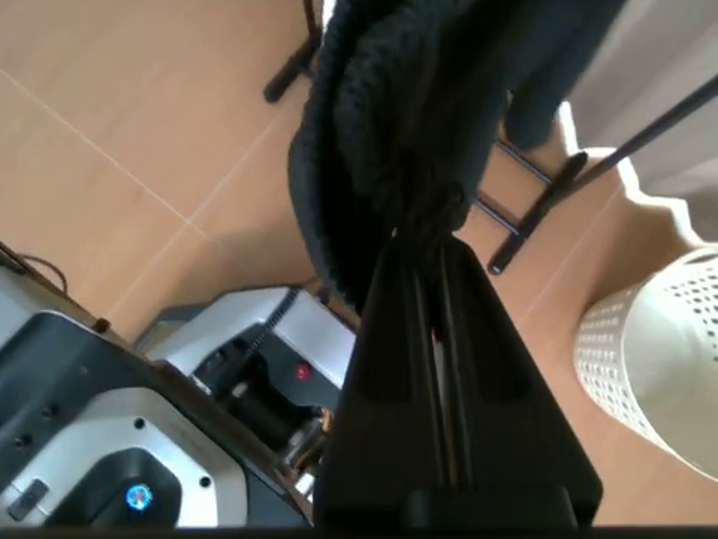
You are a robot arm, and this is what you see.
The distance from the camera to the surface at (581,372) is 1168 mm.
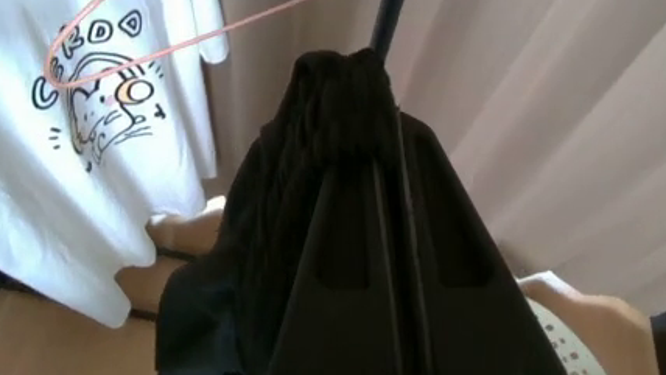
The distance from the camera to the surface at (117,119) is 753 mm.
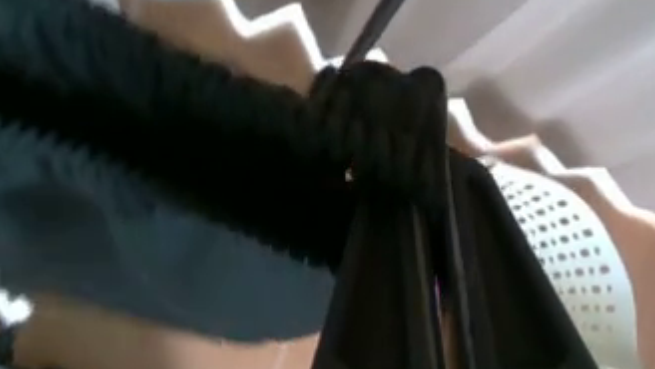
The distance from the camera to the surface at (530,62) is 1139 mm.
